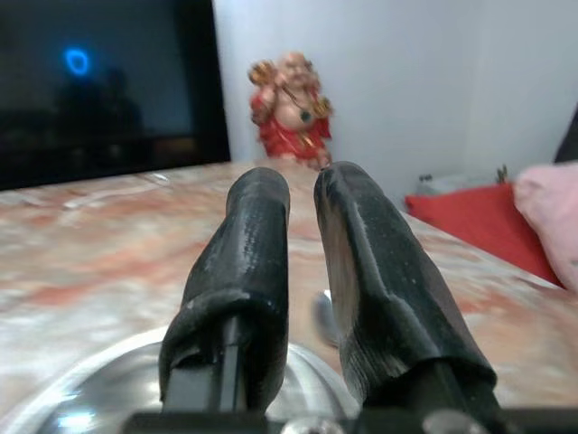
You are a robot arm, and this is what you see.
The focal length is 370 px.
> What's the camera's distance to point (22, 397)?
A. 16.6 centimetres
B. 23.3 centimetres
B.
> Depth of point (51, 262) from the viewer?
A. 40.8 centimetres
B. 76.9 centimetres
C. 145.0 centimetres
A.
> How far back from the lens is point (316, 157)?
A. 224.0 centimetres
B. 128.7 centimetres
B.
> quick q: point (233, 165) under 200 centimetres from the cam?
A. No
B. Yes
B.
> Now determine: point (443, 284) or point (42, 20), which is farther from the camera?
A. point (42, 20)
B. point (443, 284)
A.
> How far from the camera would you say point (344, 197) is?
A. 1.0 centimetres
B. 7.9 centimetres
C. 3.9 centimetres
D. 1.9 centimetres
B.
> What's the length of the vector from point (51, 262) to point (443, 284)?
A. 90.2 centimetres
B. 45.2 centimetres
B.
